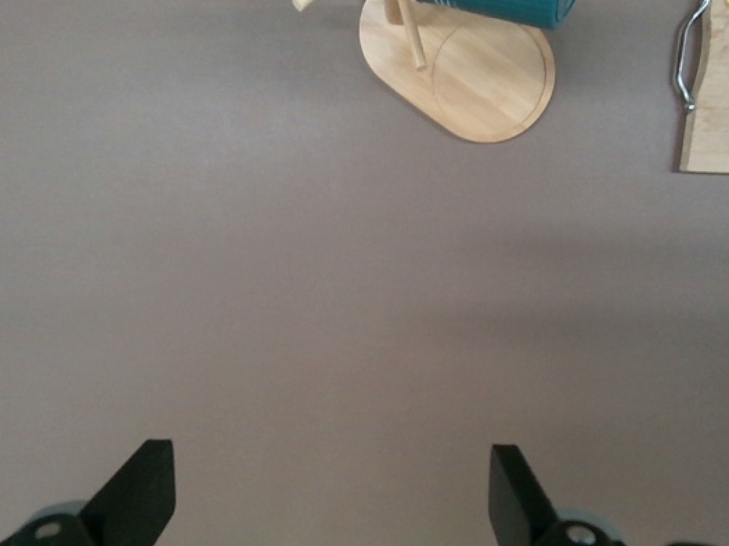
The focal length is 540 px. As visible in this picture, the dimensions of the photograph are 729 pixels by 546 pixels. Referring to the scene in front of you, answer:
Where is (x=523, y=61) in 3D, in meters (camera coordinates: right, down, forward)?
(0.167, -0.223, 0.561)

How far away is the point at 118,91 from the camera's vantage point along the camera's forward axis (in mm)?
597

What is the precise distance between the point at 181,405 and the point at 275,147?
13.24 inches

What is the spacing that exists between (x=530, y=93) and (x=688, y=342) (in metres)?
0.339

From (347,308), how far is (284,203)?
0.464 ft

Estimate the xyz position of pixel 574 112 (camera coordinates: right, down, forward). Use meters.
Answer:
(0.227, -0.173, 0.576)

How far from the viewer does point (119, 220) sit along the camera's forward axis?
62.4 centimetres

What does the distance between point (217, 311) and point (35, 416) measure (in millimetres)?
281

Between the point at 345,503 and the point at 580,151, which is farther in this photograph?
the point at 345,503

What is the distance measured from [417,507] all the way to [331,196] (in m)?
0.400

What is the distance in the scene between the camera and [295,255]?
62.1cm

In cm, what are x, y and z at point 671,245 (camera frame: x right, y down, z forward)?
(34.4, -3.1, 59.6)

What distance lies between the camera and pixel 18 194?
0.624 metres

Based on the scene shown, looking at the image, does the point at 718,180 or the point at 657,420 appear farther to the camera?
the point at 657,420

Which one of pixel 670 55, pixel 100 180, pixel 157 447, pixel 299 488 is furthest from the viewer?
pixel 299 488

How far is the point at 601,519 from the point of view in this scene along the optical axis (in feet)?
2.165

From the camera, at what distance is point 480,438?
0.649m

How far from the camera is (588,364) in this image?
2.053 ft

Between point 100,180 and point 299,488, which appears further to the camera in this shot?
point 299,488

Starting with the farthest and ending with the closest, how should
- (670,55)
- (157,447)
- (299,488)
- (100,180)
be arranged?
(299,488)
(100,180)
(670,55)
(157,447)

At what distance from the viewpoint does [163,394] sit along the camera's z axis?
2.169 ft

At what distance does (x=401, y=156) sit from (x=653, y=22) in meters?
0.296

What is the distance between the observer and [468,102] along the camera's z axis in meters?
0.573
